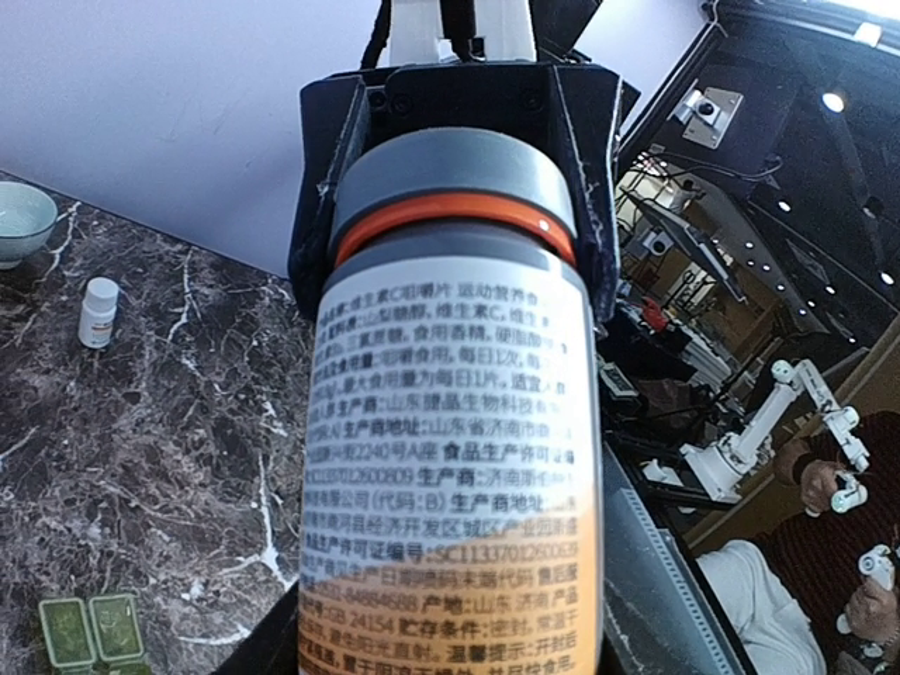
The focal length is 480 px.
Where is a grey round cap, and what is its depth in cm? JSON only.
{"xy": [447, 158], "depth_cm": 7.8}
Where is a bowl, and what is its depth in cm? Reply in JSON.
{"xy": [30, 211], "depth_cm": 36.7}
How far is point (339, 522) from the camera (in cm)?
6.3
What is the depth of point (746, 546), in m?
0.828
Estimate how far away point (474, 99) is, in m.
0.122
